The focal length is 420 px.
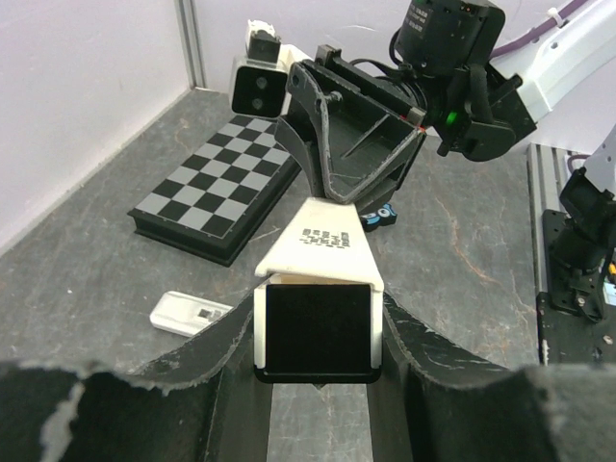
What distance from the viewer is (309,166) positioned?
0.902ft

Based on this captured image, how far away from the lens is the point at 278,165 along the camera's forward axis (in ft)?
2.191

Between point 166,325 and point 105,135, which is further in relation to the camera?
point 105,135

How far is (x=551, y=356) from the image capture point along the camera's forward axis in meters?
0.482

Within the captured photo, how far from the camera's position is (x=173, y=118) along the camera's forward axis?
0.827 m

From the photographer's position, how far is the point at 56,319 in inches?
19.97

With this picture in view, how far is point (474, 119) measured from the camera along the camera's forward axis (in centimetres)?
33.8

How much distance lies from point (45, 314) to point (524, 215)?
694 millimetres

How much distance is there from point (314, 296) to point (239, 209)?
51.0 centimetres

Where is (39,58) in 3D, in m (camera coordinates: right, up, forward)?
(-0.372, 0.240, 0.589)

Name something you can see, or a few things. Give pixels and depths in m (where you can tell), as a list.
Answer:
- long white bar (326, 241)
- remote control (190, 313): 0.492 m
- black-and-grey checkerboard (214, 197): 0.611 m

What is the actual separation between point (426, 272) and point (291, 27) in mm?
548

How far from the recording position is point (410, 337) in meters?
0.090

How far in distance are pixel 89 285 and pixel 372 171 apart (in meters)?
0.453

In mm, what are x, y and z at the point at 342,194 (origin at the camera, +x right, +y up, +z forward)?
(18, 19, 216)

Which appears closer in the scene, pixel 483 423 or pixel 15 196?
pixel 483 423

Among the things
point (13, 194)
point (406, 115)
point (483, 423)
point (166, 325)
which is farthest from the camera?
point (13, 194)

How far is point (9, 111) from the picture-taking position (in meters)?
0.565
